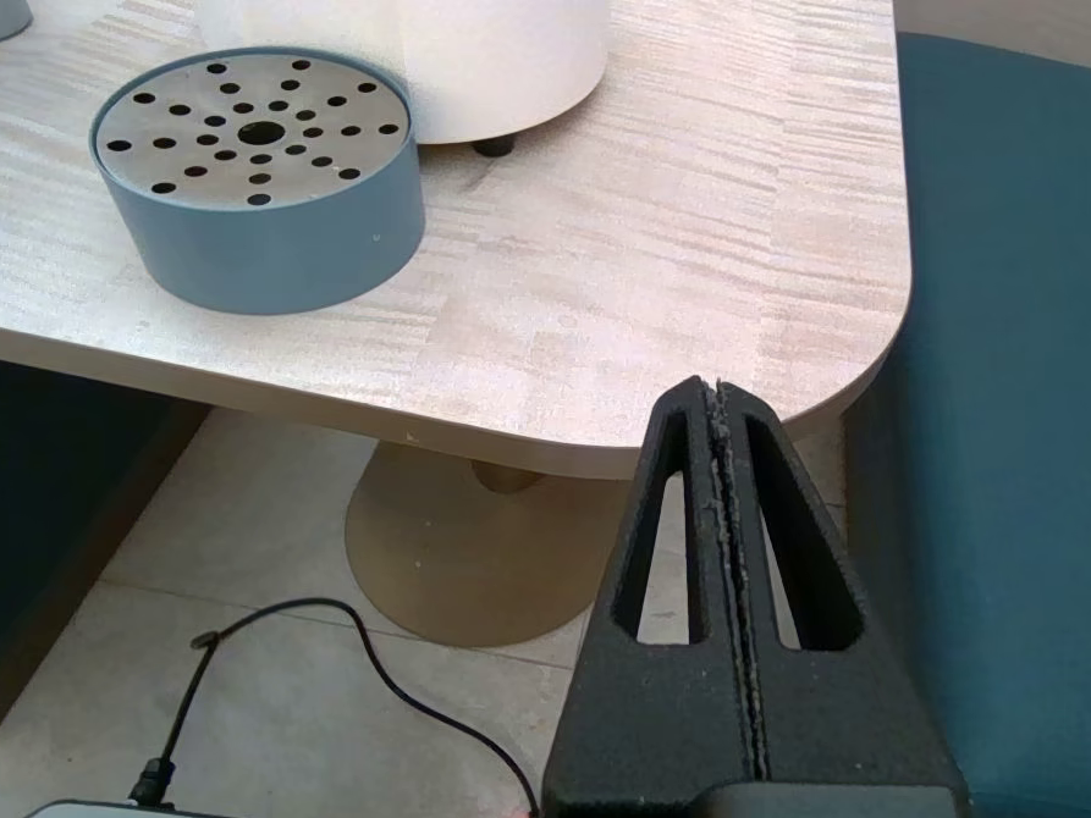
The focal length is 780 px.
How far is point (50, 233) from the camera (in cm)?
33.9
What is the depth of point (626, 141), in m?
0.416
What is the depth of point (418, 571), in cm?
101.7
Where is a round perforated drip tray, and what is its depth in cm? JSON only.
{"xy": [257, 130], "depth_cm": 31.1}
